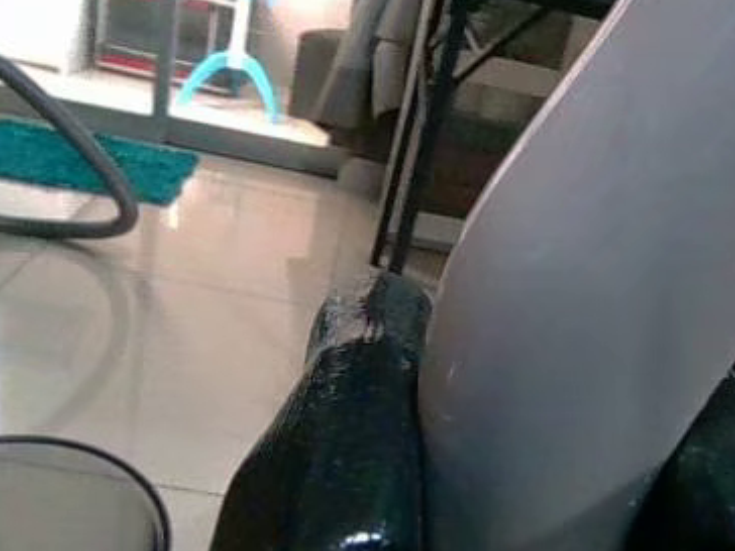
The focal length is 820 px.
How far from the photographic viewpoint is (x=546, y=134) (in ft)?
0.191

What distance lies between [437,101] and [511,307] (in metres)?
0.936

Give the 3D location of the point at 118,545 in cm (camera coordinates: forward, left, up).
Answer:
(73.7, 21.4, -23.4)

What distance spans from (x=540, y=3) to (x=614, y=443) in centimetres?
92.1

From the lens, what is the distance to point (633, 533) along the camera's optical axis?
6.4cm

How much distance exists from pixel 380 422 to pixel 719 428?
2.5 centimetres

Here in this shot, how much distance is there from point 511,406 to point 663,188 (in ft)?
0.062

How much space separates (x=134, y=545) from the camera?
717mm

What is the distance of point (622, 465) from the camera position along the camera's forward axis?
0.060 meters

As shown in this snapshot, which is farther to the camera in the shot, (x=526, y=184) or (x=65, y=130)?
(x=65, y=130)

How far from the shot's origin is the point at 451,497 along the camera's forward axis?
2.54 inches

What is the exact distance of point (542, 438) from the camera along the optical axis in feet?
0.197

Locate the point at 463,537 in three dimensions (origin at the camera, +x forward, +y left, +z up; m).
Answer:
(0.066, -0.008, -0.021)

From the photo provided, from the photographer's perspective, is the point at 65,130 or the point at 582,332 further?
the point at 65,130

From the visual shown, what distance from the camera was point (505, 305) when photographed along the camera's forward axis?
57 millimetres

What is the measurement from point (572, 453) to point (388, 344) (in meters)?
0.016

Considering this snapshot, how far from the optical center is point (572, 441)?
2.35 inches

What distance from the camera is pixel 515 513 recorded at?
2.50 inches

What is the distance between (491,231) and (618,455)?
1.9cm

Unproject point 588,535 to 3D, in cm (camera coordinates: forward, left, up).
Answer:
(6.4, -1.7, -2.0)

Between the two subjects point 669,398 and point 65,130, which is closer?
point 669,398
